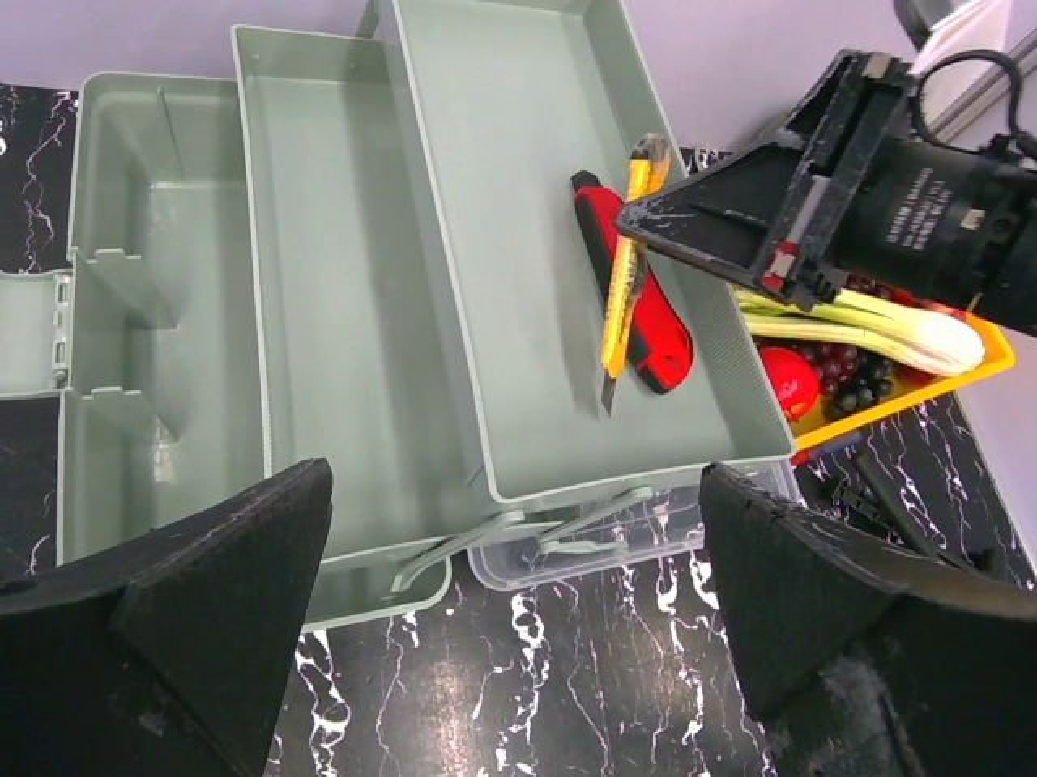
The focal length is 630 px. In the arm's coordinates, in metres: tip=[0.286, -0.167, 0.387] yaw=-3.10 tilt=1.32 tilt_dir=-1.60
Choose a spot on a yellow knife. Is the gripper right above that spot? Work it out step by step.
Yellow knife: at (624, 267)
Spot straight below the gripper: (393, 607)
Offset right in the image ~ 0.086 m
Offset up in the image ~ 0.151 m
Image right, in the arm's axes = (cos(yaw), sin(yaw)) = (cos(-3.10), sin(-3.10)) = (-0.999, -0.042)
Image up, in the arm's axes = (-sin(yaw), cos(yaw)) = (0.042, -0.999)
Move = offset right * image right + offset up * image up = 0.086 * (-0.999, -0.042) + 0.151 * (0.042, -0.999) = (-0.080, -0.154) m
Target = tip + move = (0.286, -0.167) + (-0.080, -0.154) = (0.206, -0.321) m
Length of the move = sqrt((-0.080)**2 + (-0.154)**2) = 0.174 m
Lined up (within 0.02 m)? 0.174 >= 0.02, so no
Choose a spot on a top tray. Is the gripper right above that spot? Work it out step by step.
Top tray: at (535, 195)
Spot straight below the gripper: (393, 607)
Offset right in the image ~ 0.054 m
Offset up in the image ~ 0.235 m
Image right, in the arm's axes = (cos(yaw), sin(yaw)) = (cos(-3.10), sin(-3.10)) = (-0.999, -0.042)
Image up, in the arm's axes = (-sin(yaw), cos(yaw)) = (0.042, -0.999)
Move = offset right * image right + offset up * image up = 0.054 * (-0.999, -0.042) + 0.235 * (0.042, -0.999) = (-0.044, -0.237) m
Target = tip + move = (0.286, -0.167) + (-0.044, -0.237) = (0.242, -0.404) m
Length of the move = sqrt((-0.044)**2 + (-0.237)**2) = 0.241 m
Lined up (within 0.02 m)? 0.241 >= 0.02, so no
